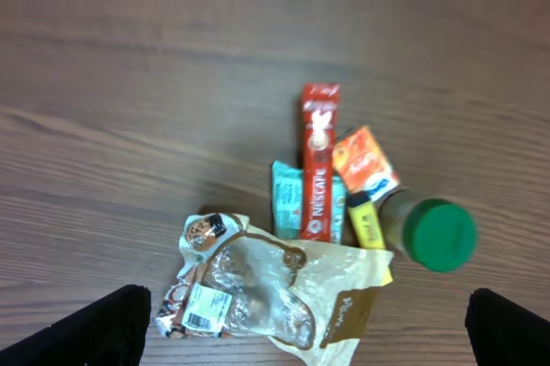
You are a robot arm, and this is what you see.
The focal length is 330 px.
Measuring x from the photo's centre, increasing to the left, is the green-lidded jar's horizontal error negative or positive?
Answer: Negative.
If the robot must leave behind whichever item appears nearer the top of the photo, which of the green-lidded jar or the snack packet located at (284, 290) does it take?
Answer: The snack packet.
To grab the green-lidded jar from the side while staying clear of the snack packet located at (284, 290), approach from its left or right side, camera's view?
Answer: Right.
